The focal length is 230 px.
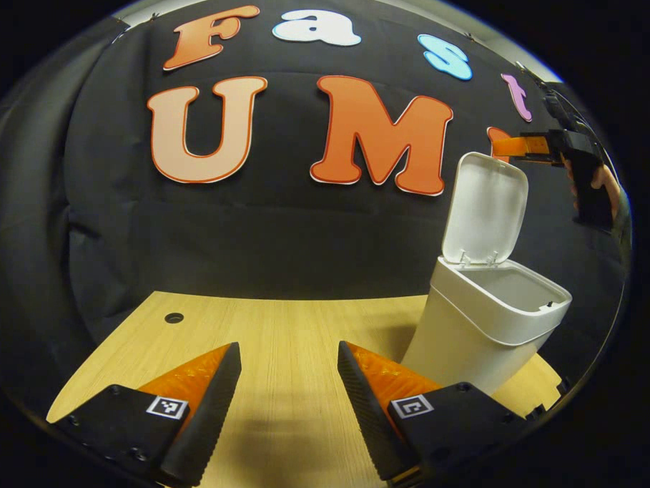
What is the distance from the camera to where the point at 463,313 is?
24.7 cm

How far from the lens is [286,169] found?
1.553ft

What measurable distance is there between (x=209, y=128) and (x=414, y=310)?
79.4 cm

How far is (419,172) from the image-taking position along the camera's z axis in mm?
531

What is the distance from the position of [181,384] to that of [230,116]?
524 mm

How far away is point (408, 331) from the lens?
0.56 meters

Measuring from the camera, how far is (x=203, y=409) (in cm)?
5.8

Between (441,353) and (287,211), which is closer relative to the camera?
(441,353)

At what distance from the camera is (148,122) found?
13.81 inches

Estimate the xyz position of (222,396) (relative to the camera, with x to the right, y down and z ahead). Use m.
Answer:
(-0.047, 0.087, 0.082)

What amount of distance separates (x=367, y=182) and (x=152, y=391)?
0.55 m

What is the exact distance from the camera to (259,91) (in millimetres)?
383

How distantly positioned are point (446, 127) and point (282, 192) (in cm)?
49.3

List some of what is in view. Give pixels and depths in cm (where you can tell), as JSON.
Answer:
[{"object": "open bin", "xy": [484, 323]}, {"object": "tabletop", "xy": [272, 330], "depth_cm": 53.1}]

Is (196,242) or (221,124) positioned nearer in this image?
(221,124)

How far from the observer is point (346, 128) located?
1.488ft

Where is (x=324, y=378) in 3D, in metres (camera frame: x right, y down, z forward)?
(0.011, 0.309, 0.393)

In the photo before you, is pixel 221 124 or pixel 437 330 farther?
pixel 221 124
